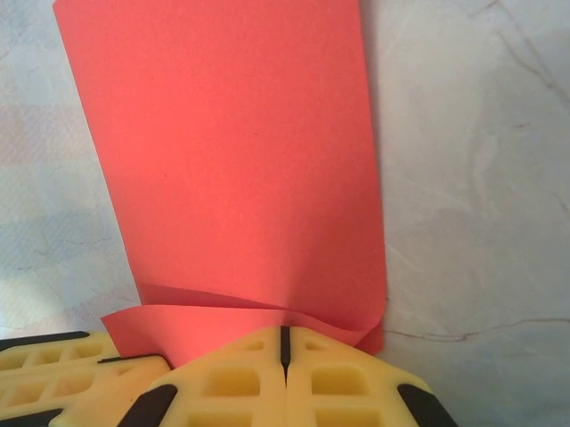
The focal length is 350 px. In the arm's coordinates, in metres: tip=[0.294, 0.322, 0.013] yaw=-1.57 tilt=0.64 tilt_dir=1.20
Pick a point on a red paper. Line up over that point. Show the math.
Red paper: pixel (226, 108)
Spot straight below the gripper: (290, 342)
Gap right in the picture ≈ -0.017 m
Gap up in the picture ≈ 0.061 m
Picture right, in the arm's axes = (cos(yaw), sin(yaw)) = (cos(-1.57), sin(-1.57)) = (0.001, -1.000)
Picture up, in the arm's axes = (-sin(yaw), cos(yaw)) = (1.000, 0.001)
Move = gap right × picture right + gap up × picture up = -0.017 × (0.001, -1.000) + 0.061 × (1.000, 0.001) = (0.061, 0.017) m
New position = tip + move = (0.294, 0.322) + (0.061, 0.017) = (0.355, 0.339) m
Distance to move = √(0.061² + 0.017²) = 0.063 m
Already lined up (within 0.02 m)? 0.063 ≥ 0.02, so no
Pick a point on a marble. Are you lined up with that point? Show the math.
Marble: pixel (469, 75)
Spot straight below the gripper: (290, 342)
Gap right in the picture ≈ 0.037 m
Gap up in the picture ≈ 0.064 m
Picture right, in the arm's axes = (cos(yaw), sin(yaw)) = (cos(-1.57), sin(-1.57)) = (0.001, -1.000)
Picture up, in the arm's axes = (-sin(yaw), cos(yaw)) = (1.000, 0.001)
Move = gap right × picture right + gap up × picture up = 0.037 × (0.001, -1.000) + 0.064 × (1.000, 0.001) = (0.064, -0.037) m
New position = tip + move = (0.294, 0.322) + (0.064, -0.037) = (0.358, 0.285) m
Distance to move = √(0.064² + (-0.037)²) = 0.074 m
Lined up (within 0.02 m)? 0.074 ≥ 0.02, so no
